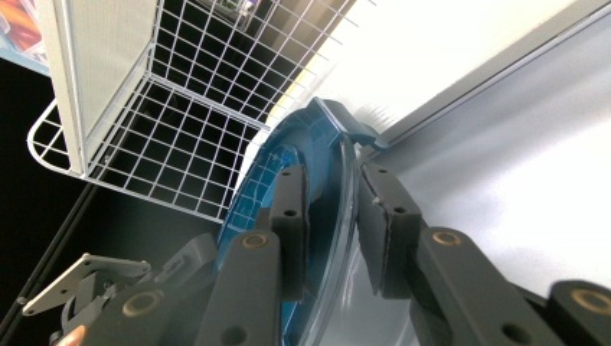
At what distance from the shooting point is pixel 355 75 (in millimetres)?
259

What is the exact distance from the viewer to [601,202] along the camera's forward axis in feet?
0.312

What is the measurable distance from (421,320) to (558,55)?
12.3 centimetres

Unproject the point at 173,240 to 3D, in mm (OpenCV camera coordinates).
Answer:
(-543, 280, 1292)

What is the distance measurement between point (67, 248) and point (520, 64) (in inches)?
55.49

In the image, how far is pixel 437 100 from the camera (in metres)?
0.161

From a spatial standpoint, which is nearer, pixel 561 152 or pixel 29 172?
pixel 561 152

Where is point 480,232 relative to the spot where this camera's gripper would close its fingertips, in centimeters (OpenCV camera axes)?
(6.0, 1.7, 0.9)

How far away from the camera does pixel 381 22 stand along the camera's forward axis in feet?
0.834

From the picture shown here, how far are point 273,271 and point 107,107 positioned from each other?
315 millimetres

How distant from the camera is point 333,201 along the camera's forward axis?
0.331 feet

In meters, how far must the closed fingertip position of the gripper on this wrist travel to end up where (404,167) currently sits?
0.080

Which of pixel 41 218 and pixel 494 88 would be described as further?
pixel 41 218

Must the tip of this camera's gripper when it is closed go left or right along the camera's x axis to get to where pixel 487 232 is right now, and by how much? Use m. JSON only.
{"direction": "right", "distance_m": 0.061}

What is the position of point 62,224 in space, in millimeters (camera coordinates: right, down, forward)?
(-908, 194, 1164)

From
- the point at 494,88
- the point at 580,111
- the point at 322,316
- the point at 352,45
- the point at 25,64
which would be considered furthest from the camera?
the point at 352,45

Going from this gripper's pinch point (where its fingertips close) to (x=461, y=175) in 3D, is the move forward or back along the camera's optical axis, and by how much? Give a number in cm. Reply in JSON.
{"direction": "forward", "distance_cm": 2.9}

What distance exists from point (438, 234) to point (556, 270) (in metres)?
0.056

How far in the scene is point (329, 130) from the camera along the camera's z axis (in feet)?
0.457

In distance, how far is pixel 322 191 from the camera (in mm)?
117

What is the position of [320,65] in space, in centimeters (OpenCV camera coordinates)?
(1.7, -11.8, 34.7)

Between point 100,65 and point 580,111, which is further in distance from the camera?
point 100,65

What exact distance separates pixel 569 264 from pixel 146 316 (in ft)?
0.377

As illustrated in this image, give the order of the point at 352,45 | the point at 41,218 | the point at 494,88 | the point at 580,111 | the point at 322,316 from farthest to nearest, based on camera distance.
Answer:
the point at 41,218, the point at 352,45, the point at 494,88, the point at 580,111, the point at 322,316

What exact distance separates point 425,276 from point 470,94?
0.122 m

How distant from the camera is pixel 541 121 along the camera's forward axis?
0.396 feet

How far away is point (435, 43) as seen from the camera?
177 mm
